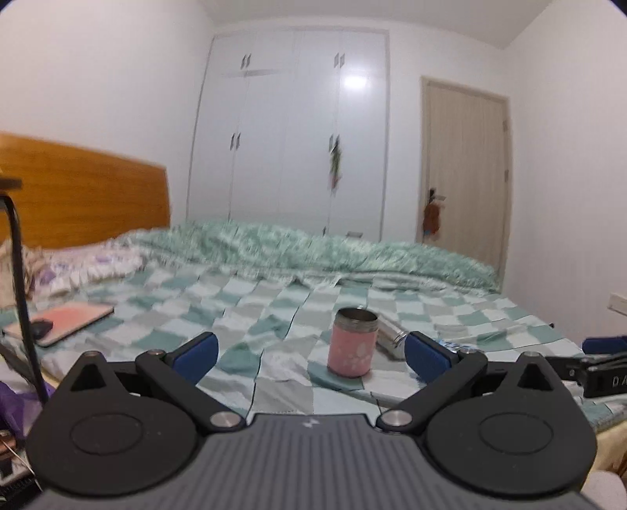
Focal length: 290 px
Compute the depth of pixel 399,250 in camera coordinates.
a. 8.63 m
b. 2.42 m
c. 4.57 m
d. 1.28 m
d.

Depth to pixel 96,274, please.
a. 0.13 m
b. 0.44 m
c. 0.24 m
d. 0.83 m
d.

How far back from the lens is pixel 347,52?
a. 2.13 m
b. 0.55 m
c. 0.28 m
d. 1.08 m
a.

